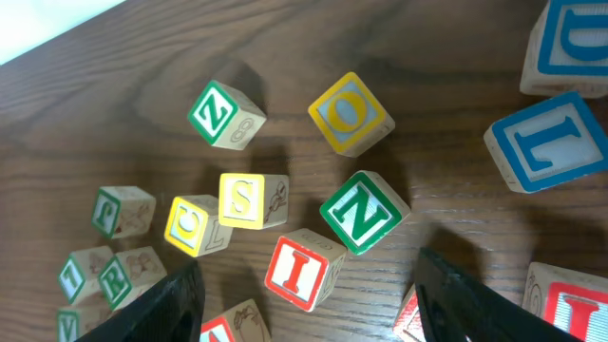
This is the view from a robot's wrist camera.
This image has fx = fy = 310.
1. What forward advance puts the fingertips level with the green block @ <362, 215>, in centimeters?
4.9 centimeters
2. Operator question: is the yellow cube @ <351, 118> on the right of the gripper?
yep
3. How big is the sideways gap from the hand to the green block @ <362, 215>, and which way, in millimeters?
28 millimeters to the right
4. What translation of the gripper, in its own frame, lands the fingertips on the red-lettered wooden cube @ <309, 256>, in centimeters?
0.4 centimeters to the right, 3.2 centimeters down, 5.0 centimeters forward
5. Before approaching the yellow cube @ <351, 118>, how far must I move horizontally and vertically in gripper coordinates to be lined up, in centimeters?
2.4 centimeters to the right, 3.2 centimeters up
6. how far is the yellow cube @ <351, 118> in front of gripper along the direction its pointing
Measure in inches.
2.8 inches
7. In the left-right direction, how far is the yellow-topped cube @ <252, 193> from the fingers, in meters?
0.027 meters to the left
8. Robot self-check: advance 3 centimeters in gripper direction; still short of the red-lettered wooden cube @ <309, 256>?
yep
